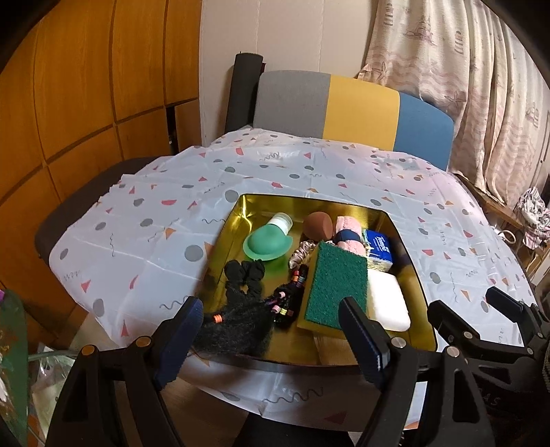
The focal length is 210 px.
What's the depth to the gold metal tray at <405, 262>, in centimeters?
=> Approx. 27 cm
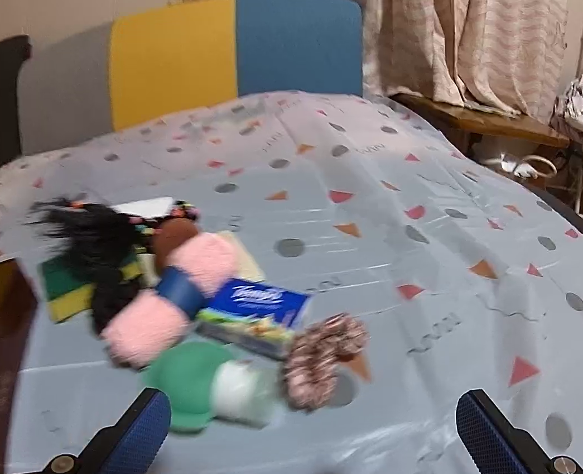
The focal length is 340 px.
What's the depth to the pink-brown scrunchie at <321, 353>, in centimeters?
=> Approx. 23 cm
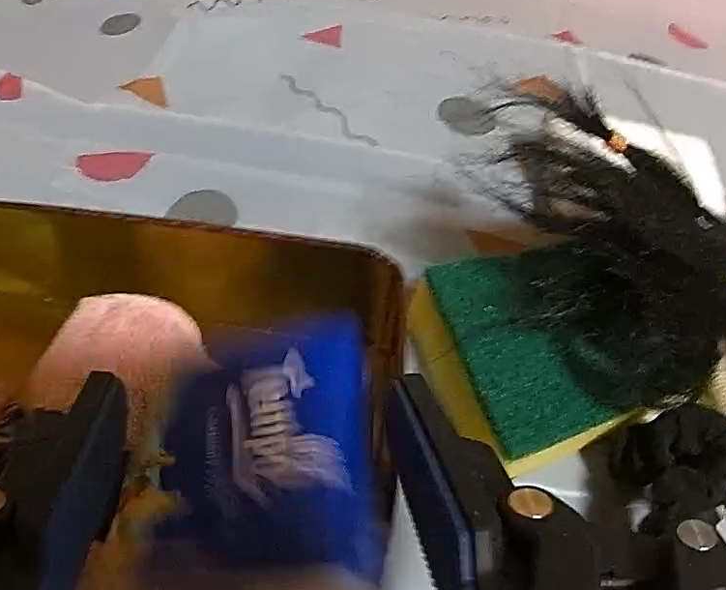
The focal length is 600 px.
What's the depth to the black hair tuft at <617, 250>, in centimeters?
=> Approx. 16 cm
